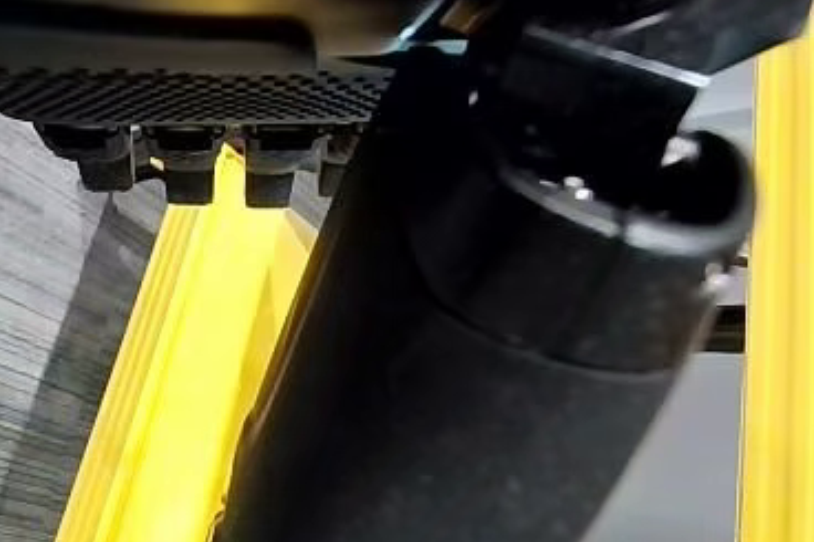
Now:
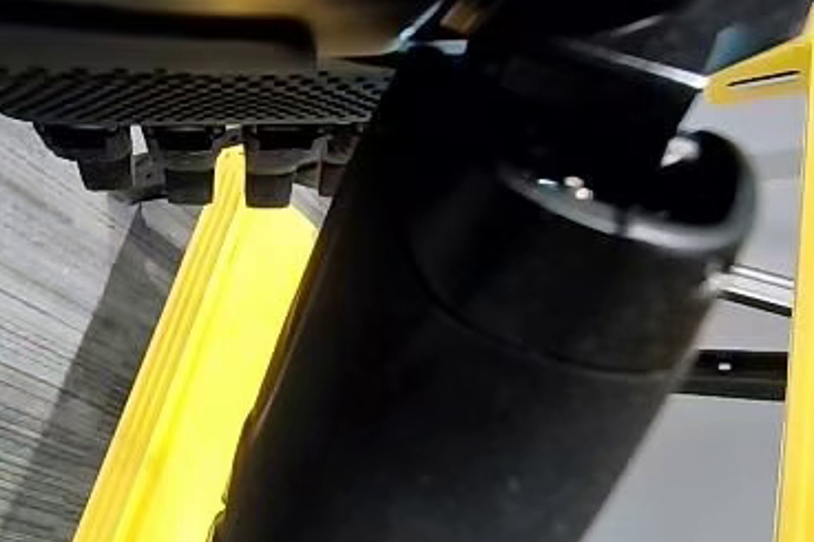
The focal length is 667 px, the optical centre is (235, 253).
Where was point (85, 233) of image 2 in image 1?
[55, 222]
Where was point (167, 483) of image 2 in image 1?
[149, 466]
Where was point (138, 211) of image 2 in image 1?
[108, 199]
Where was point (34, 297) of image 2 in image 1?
[9, 289]
